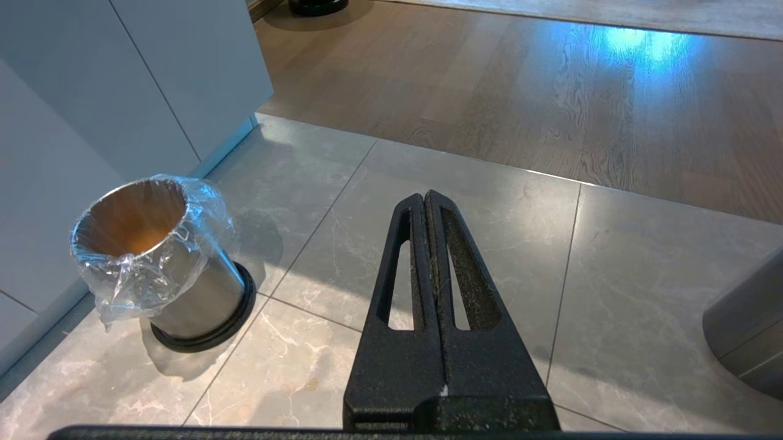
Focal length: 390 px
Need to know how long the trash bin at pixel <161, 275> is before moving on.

14.0 inches

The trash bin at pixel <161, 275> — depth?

24.4 inches

